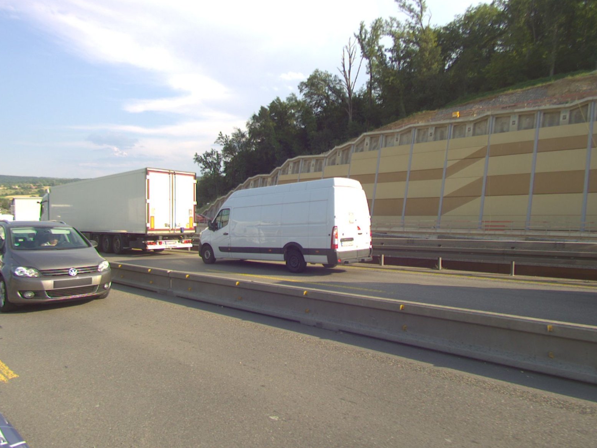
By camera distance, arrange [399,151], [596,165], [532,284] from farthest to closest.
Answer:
[399,151] > [596,165] > [532,284]

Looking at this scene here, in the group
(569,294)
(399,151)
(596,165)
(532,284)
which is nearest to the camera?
(569,294)

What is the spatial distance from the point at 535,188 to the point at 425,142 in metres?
15.2

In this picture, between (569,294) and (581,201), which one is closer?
(569,294)

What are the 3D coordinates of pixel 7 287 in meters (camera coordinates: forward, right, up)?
(6.83, -5.30, -1.12)

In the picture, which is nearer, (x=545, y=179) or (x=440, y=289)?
(x=440, y=289)

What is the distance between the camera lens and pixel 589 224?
133 feet

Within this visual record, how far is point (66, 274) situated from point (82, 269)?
0.35 m

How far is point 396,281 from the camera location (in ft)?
32.1

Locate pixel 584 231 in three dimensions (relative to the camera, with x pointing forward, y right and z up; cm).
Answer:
(4084, 3006, -80)

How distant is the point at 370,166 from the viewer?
2269 inches

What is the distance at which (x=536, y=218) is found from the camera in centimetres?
4357

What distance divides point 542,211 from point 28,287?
160 feet

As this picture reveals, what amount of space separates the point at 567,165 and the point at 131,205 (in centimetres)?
4511

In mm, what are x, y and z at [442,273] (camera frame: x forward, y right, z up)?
(11211, 4176, -1400)

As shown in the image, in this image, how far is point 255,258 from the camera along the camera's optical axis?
41.0 ft

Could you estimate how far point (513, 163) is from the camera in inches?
1799

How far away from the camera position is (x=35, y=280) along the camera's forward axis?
6832 millimetres

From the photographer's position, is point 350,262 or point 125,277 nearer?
point 125,277

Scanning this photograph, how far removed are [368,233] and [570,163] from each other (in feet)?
137

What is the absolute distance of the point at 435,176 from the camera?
5113 centimetres

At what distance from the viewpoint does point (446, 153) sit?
5077cm

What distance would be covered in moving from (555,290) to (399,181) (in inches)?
1862
